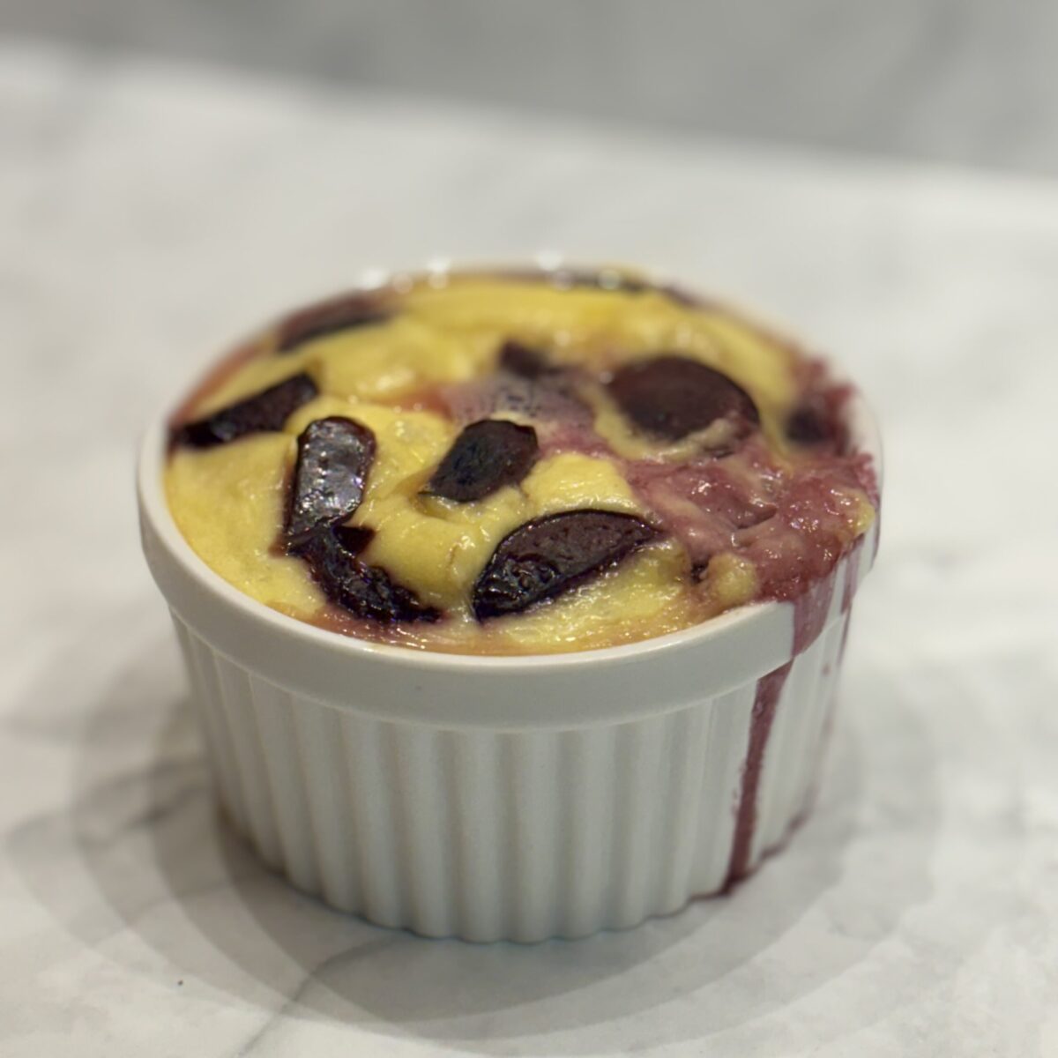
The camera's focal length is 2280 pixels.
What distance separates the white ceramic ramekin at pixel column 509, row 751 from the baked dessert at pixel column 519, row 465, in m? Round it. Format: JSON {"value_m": 0.03}
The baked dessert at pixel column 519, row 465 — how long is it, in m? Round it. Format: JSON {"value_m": 0.09}
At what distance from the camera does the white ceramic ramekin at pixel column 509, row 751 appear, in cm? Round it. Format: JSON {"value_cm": 27}
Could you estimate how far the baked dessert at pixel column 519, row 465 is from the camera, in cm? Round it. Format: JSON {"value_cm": 28}
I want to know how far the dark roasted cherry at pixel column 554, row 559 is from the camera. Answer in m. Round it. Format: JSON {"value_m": 0.27}
